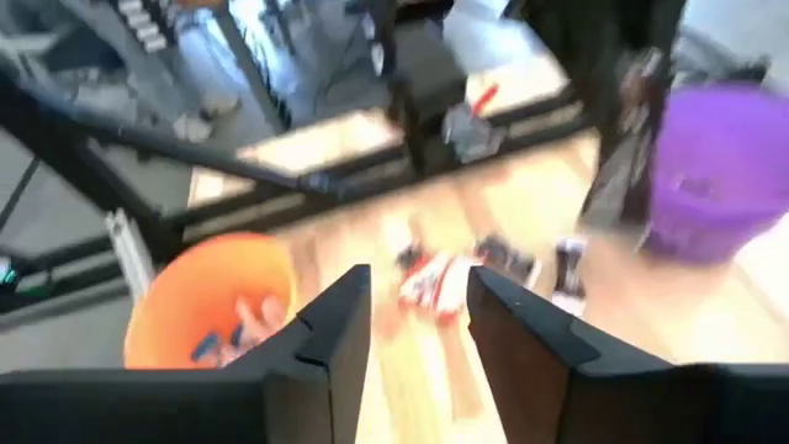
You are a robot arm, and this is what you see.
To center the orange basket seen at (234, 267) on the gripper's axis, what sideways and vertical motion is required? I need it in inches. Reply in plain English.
The sideways and vertical offset from the gripper's axis to the orange basket seen at (234, 267) is 6.5 in to the left and 5.0 in down.

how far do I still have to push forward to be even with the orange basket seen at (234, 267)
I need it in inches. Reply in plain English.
Along the tool axis, the orange basket seen at (234, 267) sits beyond the tool tip by 10.1 in.

